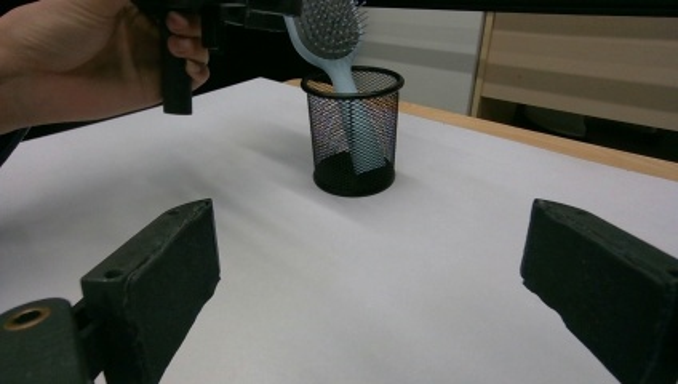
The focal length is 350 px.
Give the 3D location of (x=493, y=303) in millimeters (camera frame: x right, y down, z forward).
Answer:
(97, 70, 217)

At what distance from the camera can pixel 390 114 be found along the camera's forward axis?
0.295 metres

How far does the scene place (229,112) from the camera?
1.742ft

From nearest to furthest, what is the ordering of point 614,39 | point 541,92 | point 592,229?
point 592,229 → point 614,39 → point 541,92

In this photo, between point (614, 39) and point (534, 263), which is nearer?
point (534, 263)

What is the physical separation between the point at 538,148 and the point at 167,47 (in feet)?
1.273

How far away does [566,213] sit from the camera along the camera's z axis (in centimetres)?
8.5

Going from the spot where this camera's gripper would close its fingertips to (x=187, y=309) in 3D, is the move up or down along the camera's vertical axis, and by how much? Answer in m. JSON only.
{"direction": "down", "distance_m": 0.019}

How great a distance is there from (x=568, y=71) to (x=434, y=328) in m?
1.369

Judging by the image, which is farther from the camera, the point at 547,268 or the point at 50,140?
the point at 50,140

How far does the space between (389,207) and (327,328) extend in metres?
0.133

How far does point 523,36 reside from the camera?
4.153ft

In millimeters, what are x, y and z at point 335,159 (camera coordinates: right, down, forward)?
(-3, -29, 308)

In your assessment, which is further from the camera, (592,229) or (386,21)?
(386,21)

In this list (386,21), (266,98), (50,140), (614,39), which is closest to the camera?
(50,140)

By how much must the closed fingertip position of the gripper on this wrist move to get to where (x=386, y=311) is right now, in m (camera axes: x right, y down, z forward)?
(0.021, 0.068, 0.103)

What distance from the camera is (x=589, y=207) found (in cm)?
29.7

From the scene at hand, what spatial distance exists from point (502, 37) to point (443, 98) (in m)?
0.330

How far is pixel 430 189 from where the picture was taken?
0.330 metres

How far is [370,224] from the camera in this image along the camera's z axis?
0.289m

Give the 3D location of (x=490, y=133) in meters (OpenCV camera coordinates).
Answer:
(0.203, -0.078, 0.463)

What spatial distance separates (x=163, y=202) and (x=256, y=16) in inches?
7.93

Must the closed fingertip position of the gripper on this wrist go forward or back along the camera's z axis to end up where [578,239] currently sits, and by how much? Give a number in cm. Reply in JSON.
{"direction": "back", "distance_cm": 3.5}

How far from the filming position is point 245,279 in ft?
0.796

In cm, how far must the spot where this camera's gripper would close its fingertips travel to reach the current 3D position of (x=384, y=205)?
20.2

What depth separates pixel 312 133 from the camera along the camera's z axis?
318 millimetres

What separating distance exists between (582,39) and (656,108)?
0.318 meters
